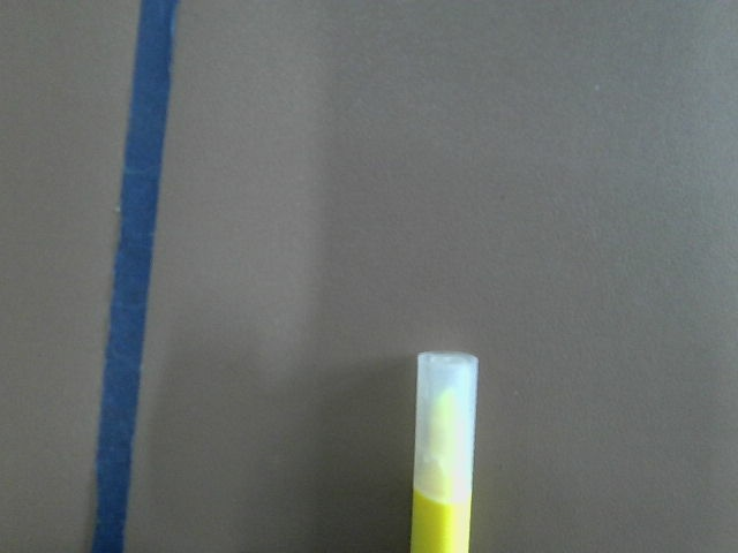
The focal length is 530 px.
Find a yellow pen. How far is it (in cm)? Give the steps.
Position in the image: (446, 373)
Opposite edges: (415, 451), (473, 453)
Size in the image = sqrt((473 - 415)^2 + (453 - 451)^2) = 58 px
Real size ≈ 1.6 cm
Distance from the camera = focal length * real size / size in the image = 530 * 1.6 / 58 = 14.6 cm
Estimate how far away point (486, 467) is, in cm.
15.1
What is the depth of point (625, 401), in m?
0.150
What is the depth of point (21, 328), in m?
0.146
